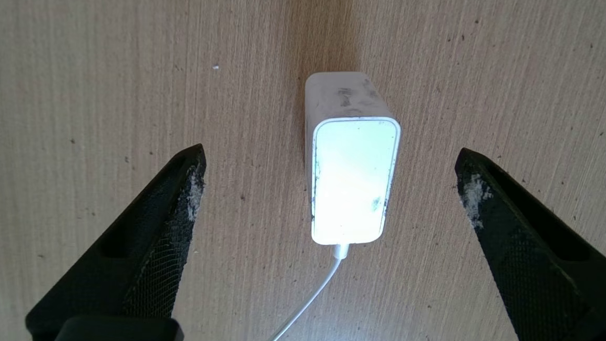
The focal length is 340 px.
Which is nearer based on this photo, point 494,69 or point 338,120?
point 338,120

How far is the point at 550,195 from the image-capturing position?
0.582 ft

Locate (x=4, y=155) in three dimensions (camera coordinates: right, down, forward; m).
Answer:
(-0.145, -0.007, 0.165)

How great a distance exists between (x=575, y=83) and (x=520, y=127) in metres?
0.032

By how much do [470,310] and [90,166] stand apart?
21.7 cm

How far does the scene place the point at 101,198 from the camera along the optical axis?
0.171 metres

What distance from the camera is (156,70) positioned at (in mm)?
160

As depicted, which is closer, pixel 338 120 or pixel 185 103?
pixel 338 120

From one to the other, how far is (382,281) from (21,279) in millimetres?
191

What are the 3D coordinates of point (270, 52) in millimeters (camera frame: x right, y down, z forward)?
(-15, -55, 159)

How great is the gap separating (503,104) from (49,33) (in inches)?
8.53

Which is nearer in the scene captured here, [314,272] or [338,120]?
[338,120]

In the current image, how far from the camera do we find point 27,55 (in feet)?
0.518

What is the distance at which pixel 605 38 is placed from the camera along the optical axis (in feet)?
0.528

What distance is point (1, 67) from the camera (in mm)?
159

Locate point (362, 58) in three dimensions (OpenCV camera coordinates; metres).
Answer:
(0.028, -0.052, 0.160)

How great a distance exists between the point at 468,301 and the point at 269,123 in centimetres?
14.8

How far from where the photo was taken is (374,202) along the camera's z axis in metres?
0.120

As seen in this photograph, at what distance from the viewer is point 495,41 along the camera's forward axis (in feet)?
0.526

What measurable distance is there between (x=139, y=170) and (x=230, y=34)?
3.12 inches

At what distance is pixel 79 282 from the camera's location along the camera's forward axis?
6.4 cm
